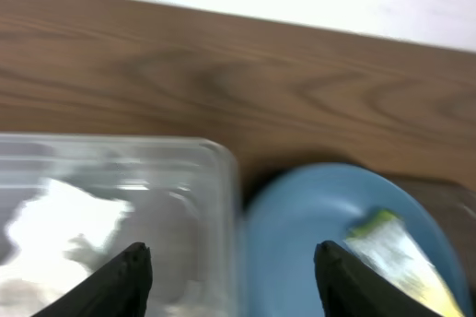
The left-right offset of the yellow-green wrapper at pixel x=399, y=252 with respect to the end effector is 6 inches to the right.
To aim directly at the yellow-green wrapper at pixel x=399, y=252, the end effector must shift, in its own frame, down.
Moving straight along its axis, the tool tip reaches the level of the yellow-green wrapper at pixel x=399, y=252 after 5 inches.
